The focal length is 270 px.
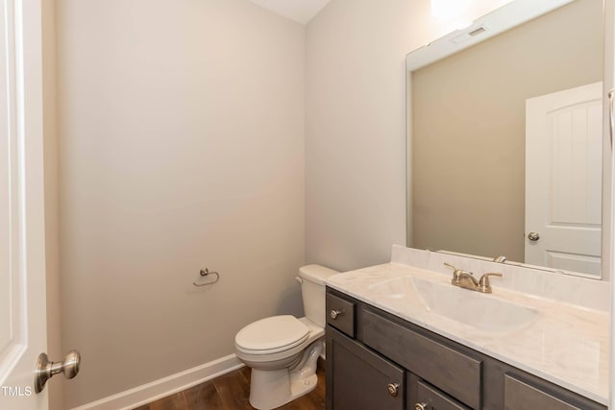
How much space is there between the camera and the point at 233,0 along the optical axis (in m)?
1.94

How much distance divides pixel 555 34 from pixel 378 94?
810 mm

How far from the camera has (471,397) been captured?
2.41 feet

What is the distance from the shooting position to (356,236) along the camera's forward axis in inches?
72.9

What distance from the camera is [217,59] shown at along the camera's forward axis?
1.89 metres

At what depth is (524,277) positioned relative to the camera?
1.07 m

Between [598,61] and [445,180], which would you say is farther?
[445,180]

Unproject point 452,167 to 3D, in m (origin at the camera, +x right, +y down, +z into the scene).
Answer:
(0.71, -0.19, 1.36)

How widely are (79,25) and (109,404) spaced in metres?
2.10

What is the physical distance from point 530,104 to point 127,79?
79.3 inches

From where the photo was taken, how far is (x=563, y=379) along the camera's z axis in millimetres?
587

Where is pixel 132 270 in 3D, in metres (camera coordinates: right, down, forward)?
(-1.04, 0.39, 1.63)

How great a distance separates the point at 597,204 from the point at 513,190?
0.25 meters

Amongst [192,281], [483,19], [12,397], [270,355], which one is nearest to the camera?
[12,397]

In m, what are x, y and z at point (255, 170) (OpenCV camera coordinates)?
(-0.40, -0.26, 2.07)

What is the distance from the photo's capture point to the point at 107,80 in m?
1.53

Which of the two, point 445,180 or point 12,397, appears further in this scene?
point 445,180

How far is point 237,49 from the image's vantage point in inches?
77.6

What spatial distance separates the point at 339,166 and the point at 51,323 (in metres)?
1.75

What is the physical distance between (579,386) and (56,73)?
2.26m

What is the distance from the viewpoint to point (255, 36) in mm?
2045

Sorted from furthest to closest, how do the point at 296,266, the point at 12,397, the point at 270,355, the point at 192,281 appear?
the point at 296,266 > the point at 192,281 > the point at 270,355 > the point at 12,397

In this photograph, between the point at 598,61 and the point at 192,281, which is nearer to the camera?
the point at 598,61
